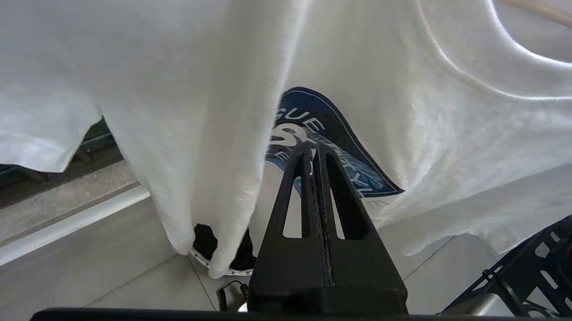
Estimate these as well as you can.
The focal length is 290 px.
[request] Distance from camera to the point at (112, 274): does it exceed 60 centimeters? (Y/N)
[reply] Y
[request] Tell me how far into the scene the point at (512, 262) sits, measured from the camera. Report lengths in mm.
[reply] ~446 millimeters
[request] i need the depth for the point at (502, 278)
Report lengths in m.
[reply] ~0.435 meters
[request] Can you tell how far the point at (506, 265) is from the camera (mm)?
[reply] ~443 millimeters
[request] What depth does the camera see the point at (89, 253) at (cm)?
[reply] ~104.7 centimeters
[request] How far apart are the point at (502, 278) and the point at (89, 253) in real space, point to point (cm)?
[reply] ~122.3 centimeters
